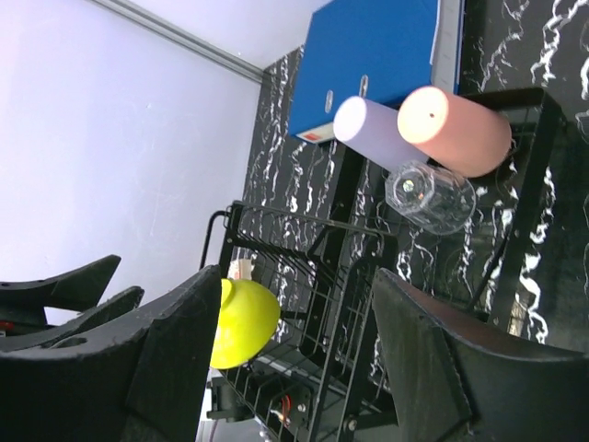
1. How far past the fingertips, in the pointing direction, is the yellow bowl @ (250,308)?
About 10.4 centimeters along the axis.
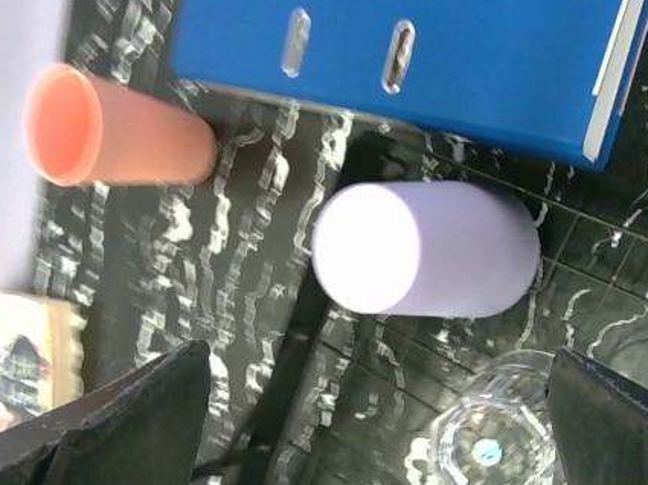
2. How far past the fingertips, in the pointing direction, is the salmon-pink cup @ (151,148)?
About 30.2 centimeters along the axis.
